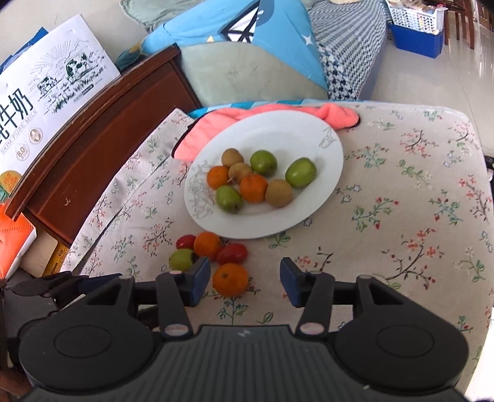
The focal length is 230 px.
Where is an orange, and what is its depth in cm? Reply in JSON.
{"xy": [230, 279], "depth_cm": 18.9}
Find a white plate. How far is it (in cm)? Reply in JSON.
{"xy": [324, 148], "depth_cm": 24.9}
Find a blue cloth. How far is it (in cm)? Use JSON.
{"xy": [247, 40], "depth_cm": 32.8}
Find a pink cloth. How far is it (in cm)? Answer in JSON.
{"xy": [216, 124], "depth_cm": 36.2}
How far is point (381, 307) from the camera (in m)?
0.060
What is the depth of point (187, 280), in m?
0.094
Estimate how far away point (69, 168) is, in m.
0.325
